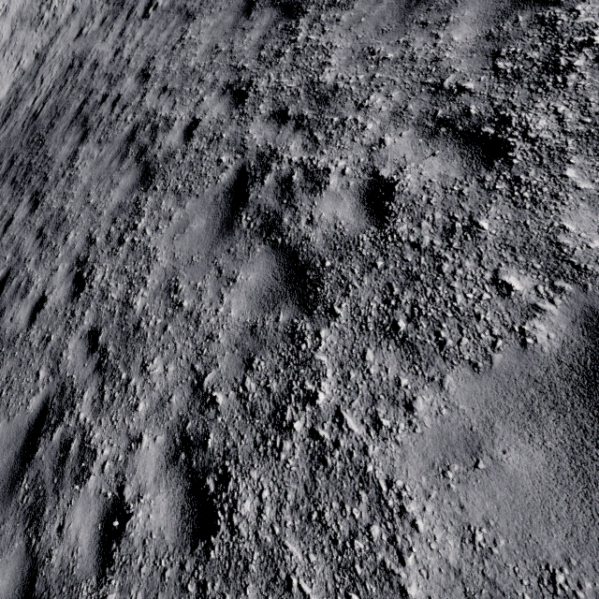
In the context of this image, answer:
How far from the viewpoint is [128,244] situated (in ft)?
15.5

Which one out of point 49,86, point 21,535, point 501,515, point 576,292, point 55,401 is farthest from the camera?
point 49,86

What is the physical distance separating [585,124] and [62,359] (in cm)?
642

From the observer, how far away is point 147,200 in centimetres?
503

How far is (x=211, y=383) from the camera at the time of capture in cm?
301

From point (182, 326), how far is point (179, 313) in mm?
208

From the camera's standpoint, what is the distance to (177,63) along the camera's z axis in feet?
22.8

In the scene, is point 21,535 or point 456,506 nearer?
point 456,506

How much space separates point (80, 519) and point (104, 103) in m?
9.47

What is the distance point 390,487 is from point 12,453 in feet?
15.6

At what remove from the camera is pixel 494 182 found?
262 cm

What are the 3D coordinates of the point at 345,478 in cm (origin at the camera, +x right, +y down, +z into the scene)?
(34, 131, 218)

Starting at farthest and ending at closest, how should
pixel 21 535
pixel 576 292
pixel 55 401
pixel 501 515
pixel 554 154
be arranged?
pixel 55 401, pixel 21 535, pixel 554 154, pixel 576 292, pixel 501 515

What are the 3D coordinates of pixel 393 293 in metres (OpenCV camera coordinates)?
(0.82, -0.05, 2.60)

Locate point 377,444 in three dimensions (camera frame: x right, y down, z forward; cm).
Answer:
(57, 106, 219)

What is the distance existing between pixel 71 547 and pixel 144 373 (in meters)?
1.70

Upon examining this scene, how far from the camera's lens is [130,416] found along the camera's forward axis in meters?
3.29

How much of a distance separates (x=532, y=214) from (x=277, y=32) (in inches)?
224

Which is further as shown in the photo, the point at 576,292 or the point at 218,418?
the point at 218,418

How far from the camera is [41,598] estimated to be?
2834 millimetres

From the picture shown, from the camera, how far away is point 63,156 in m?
7.74

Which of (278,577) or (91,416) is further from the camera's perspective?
(91,416)

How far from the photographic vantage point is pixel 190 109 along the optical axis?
18.8 feet
